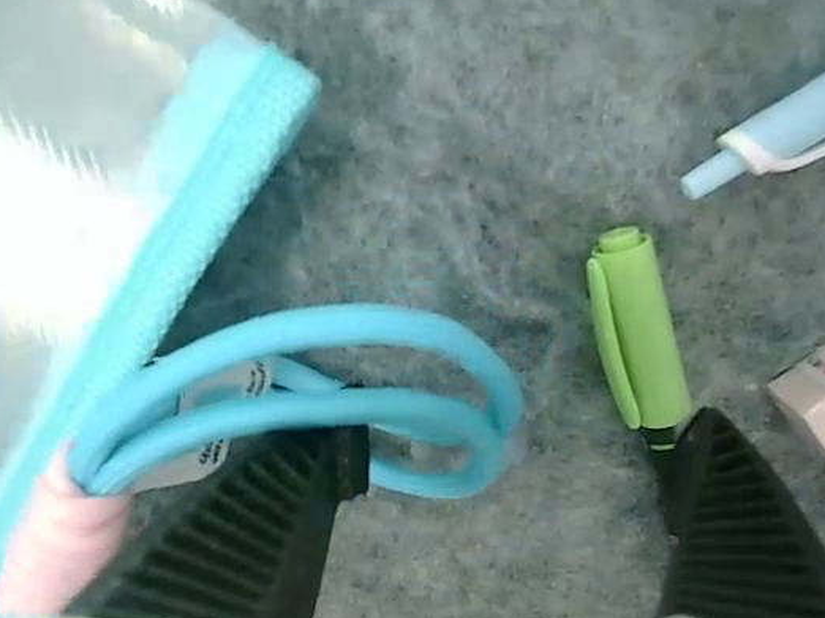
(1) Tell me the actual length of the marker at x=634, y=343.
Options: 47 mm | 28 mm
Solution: 47 mm
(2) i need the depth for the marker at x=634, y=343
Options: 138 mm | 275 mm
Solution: 138 mm
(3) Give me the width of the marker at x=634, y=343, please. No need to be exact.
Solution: 15 mm
